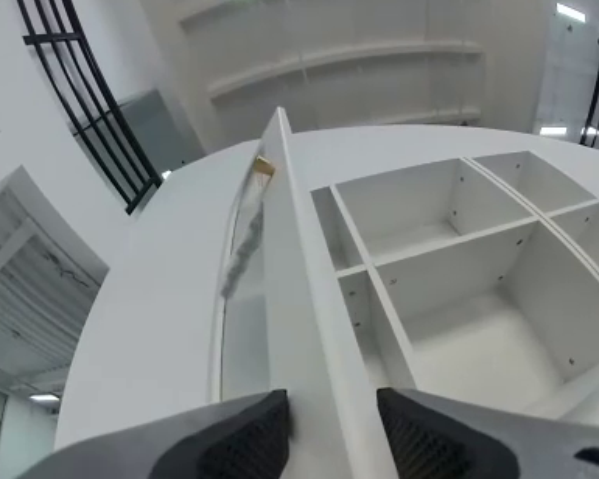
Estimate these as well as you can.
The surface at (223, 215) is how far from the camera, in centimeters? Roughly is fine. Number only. 121
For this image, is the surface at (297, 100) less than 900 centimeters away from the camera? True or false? true
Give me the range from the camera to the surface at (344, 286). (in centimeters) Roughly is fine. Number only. 41
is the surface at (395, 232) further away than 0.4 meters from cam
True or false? true
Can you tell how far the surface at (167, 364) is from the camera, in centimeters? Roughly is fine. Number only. 63
